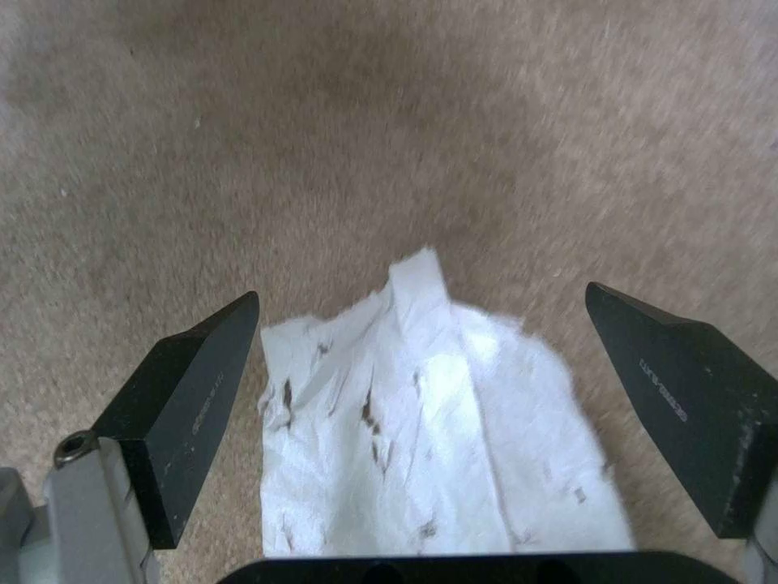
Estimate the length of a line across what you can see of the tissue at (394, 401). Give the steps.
Actual size ≈ 14.2 cm
Opposite edges: (257, 405), (575, 398)
Size in pixels = sqrt((575 - 257)^2 + (405 - 398)^2) = 318 px
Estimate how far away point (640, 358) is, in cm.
9.7
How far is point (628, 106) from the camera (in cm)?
25.0
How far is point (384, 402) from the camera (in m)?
0.17
